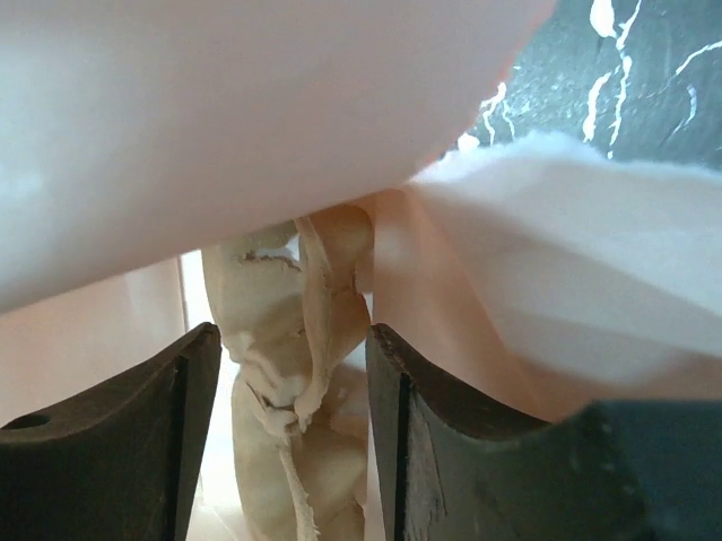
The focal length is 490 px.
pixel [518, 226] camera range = 264 mm
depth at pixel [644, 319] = 270 mm
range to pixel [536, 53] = 223 mm
